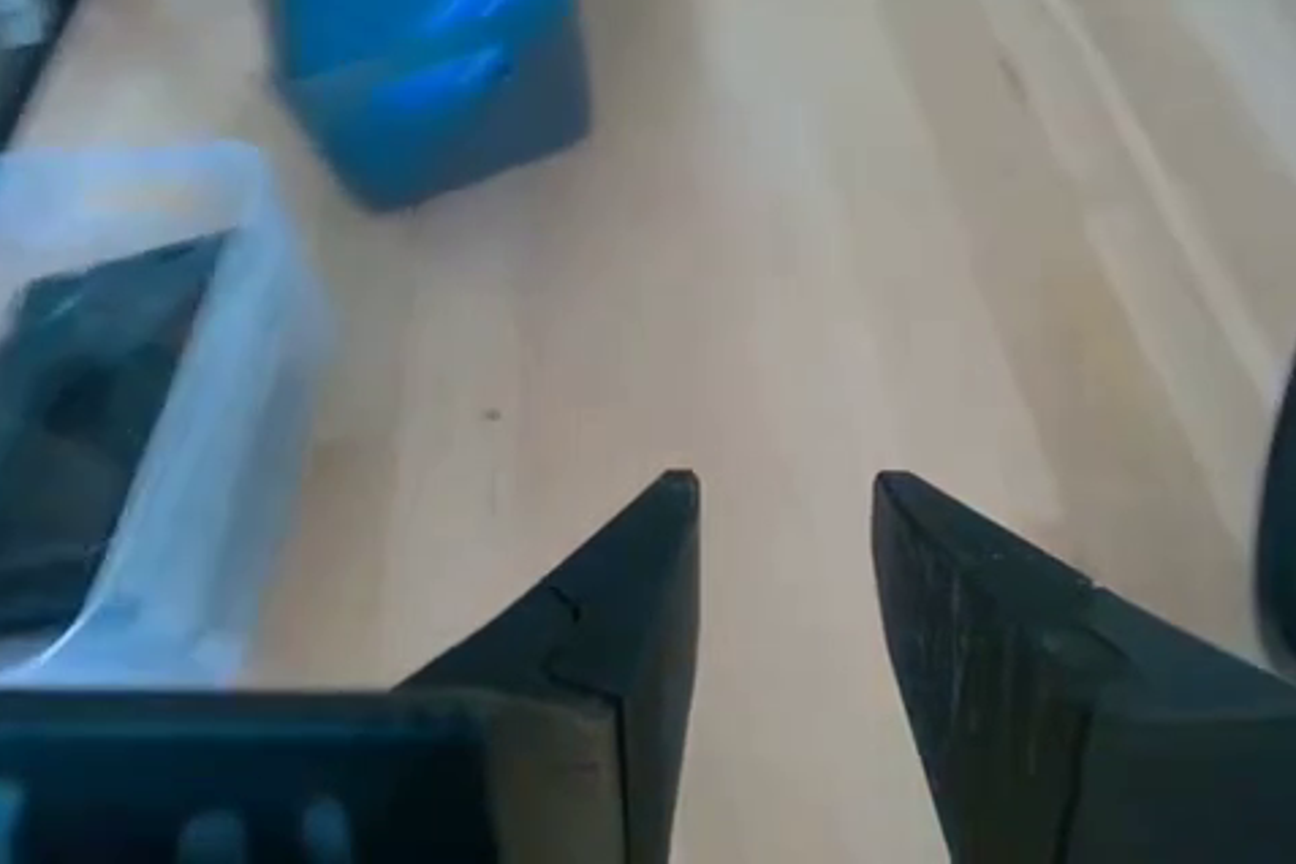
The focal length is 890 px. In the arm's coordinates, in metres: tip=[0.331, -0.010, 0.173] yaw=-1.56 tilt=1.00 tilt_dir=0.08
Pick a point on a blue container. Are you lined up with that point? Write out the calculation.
Blue container: pixel (463, 126)
Spot straight below the gripper: (788, 813)
Error right in the picture ≈ -0.123 m
Error up in the picture ≈ 0.260 m
Picture right, in the arm's axes = (cos(yaw), sin(yaw)) = (cos(-1.56), sin(-1.56)) = (0.011, -1.000)
Picture up, in the arm's axes = (-sin(yaw), cos(yaw)) = (1.000, 0.011)
Move = error right × picture right + error up × picture up = -0.123 × (0.011, -1.000) + 0.260 × (1.000, 0.011) = (0.259, 0.126) m
Target = tip + move = (0.331, -0.010) + (0.259, 0.126) = (0.590, 0.116) m
Distance to move = √(0.259² + 0.126²) = 0.288 m
Lined up (within 0.02 m)? 0.288 ≥ 0.02, so no
